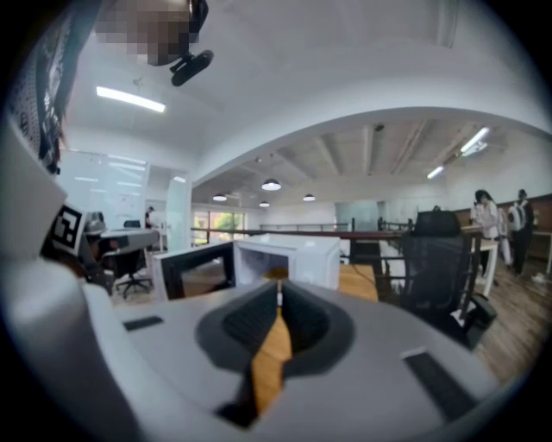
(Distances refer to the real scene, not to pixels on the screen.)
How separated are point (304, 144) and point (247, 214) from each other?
12.912ft

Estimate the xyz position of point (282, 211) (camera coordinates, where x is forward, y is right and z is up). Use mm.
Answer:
(6472, 188, 289)

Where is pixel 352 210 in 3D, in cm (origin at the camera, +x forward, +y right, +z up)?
(529.8, 324.7, 33.1)

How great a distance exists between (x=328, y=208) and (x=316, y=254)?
18.270 ft

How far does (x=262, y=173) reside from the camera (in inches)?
202.90

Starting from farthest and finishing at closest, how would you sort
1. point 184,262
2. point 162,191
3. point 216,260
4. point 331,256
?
point 162,191
point 216,260
point 331,256
point 184,262

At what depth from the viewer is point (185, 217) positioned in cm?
265.3

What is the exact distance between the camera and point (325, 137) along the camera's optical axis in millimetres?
3464

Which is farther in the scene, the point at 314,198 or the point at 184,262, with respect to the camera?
the point at 314,198

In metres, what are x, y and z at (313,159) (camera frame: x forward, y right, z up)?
(4.680, 1.339, 2.250)

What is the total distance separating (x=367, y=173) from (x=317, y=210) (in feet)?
9.048

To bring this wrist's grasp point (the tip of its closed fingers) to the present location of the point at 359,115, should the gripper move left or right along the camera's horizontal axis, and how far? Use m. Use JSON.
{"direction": "right", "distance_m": 0.808}

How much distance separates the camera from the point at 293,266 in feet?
1.303

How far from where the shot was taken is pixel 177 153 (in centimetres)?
246.2

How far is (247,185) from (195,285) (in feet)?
19.815

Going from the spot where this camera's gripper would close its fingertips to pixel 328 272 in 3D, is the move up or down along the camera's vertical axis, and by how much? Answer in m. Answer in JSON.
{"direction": "down", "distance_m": 0.113}

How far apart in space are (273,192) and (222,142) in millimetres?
4595

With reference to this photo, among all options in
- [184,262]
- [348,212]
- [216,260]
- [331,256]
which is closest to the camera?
[184,262]

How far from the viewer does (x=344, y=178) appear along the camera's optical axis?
5382 millimetres

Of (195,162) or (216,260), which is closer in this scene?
(216,260)

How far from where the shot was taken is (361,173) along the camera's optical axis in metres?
5.015

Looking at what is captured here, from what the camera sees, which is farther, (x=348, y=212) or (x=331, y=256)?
(x=348, y=212)

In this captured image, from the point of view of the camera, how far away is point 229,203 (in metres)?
5.825

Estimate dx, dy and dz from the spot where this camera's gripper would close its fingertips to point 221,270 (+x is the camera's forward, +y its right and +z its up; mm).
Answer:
(396, -236, -171)

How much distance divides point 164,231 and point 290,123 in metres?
5.254

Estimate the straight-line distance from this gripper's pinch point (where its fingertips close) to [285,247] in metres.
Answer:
0.325

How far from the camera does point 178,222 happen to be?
2.790 m
